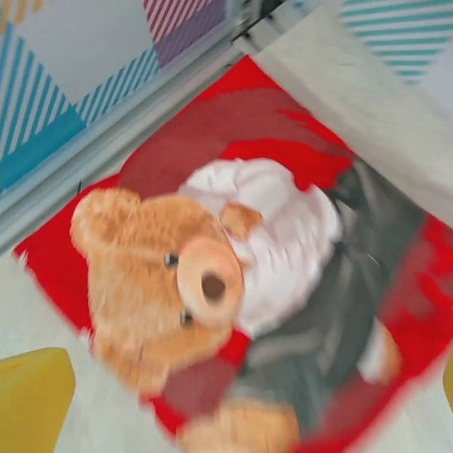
The gripper-frame vertical offset from the gripper line to the red t-shirt at (148, 152) comes out to 0.9 centimeters up.
Aligning the TCP with the red t-shirt at (148, 152) requires a shift to the left.
